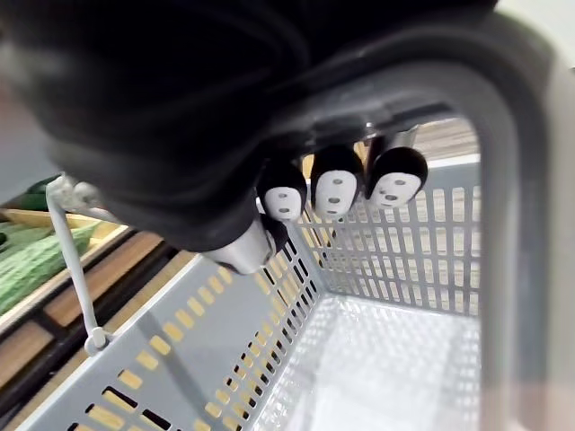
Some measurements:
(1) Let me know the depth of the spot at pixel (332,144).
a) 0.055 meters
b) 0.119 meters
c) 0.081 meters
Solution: c
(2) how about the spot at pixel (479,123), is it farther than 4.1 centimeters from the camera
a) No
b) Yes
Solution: b
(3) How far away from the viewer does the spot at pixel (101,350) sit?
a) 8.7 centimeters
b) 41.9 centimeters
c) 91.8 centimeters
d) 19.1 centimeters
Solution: d
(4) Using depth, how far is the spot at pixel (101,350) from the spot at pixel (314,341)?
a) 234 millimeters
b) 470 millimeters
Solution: a
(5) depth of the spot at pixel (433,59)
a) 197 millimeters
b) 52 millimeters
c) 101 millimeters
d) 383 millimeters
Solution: b
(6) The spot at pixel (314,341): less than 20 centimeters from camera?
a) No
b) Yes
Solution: a
